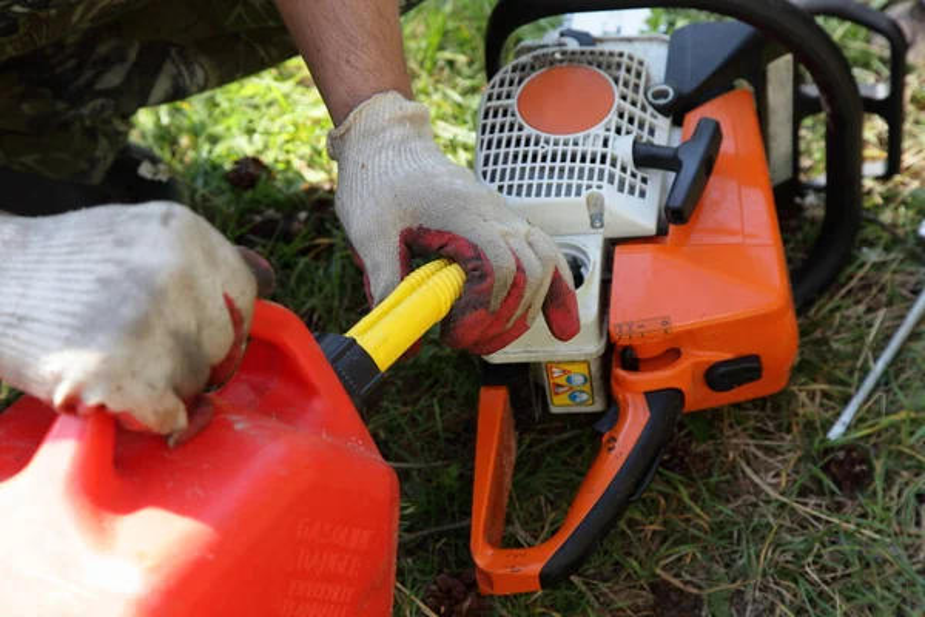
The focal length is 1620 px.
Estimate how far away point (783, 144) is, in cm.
122.6
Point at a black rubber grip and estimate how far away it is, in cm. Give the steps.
Position in the image: (618, 488)
Edges: (548, 588), (682, 392)
Size in the image = √((682 - 548)² + (588 - 392)²) = 237 px
True size ≈ 15.2 cm
Depth = focal length × true size / size in the image = 1620 × 15.2 / 237 = 103.9 cm
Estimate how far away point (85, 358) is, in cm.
75.5
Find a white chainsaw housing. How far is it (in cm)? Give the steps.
Position in the image: (577, 192)
Edges: (565, 411), (583, 47)
Size in the image = √((583 - 565)² + (411 - 47)²) = 364 px
True size ≈ 24.2 cm
Depth = focal length × true size / size in the image = 1620 × 24.2 / 364 = 107.7 cm
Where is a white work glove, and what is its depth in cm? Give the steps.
Position in the image: (446, 225)
Edges: (338, 127), (566, 340)
Size in the image = √((566 - 338)² + (340 - 127)²) = 312 px
True size ≈ 18.9 cm
Depth = focal length × true size / size in the image = 1620 × 18.9 / 312 = 98.1 cm
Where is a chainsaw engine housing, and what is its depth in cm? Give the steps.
Position in the image: (629, 230)
Edges: (546, 39), (725, 400)
Size in the image = √((725 - 546)² + (400 - 39)²) = 403 px
True size ≈ 26.6 cm
Depth = focal length × true size / size in the image = 1620 × 26.6 / 403 = 106.9 cm
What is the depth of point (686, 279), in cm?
104.7
